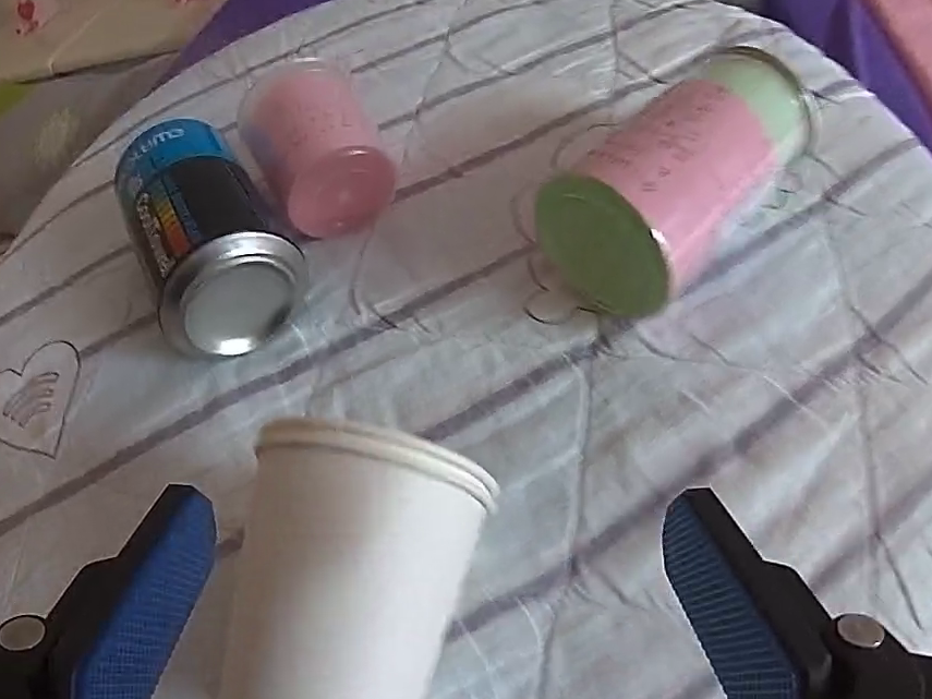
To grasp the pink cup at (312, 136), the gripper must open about 0.054 metres.
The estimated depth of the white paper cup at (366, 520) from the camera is 0.165 metres.
